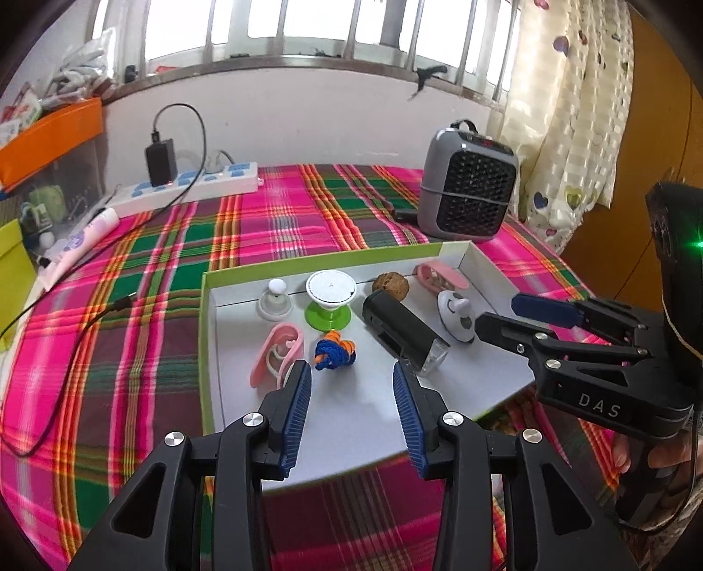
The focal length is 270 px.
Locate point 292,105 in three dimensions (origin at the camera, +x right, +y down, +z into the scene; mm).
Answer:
(-115, -374, 418)

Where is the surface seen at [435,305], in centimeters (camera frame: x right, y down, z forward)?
(7.2, 0.6, 22.4)

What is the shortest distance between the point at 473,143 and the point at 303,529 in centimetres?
33.9

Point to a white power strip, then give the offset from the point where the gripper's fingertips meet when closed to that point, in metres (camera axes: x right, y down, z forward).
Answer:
(219,185), offset (-0.183, -0.192, 0.191)

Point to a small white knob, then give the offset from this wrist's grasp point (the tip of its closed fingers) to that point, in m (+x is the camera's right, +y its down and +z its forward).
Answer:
(276, 299), offset (-0.051, -0.034, 0.050)

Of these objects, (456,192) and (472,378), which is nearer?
(472,378)

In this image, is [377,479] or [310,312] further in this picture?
[310,312]

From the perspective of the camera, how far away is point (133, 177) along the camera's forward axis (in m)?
0.38

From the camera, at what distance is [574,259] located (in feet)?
2.50

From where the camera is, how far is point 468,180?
0.814 feet

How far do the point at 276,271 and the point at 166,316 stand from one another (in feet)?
0.33

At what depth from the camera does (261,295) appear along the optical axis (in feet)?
0.65

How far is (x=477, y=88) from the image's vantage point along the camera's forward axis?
0.52m

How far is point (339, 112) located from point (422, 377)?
520 mm

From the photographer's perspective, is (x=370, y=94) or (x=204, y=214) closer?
(x=204, y=214)

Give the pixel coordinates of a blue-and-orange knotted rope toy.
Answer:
[335, 352]

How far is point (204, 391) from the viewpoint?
0.376 ft

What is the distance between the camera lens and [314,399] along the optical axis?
6.06 inches

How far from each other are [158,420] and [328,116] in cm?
55.7

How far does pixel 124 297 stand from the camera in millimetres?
175
